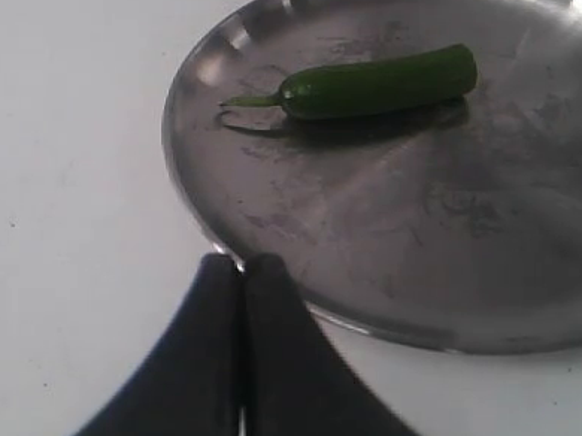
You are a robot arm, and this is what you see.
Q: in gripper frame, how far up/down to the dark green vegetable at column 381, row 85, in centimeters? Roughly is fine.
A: Move the gripper 4 centimeters down.
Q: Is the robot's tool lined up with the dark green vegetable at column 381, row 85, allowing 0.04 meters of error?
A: no
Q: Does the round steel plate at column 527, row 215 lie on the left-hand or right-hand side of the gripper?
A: right
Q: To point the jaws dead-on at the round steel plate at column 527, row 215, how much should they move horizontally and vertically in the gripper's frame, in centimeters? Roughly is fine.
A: You'd move 12 centimeters right and 8 centimeters down.
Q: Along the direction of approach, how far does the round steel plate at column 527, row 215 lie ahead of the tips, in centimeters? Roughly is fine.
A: It's 18 centimeters.
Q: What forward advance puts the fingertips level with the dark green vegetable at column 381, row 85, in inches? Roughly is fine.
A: Around 9 inches forward.
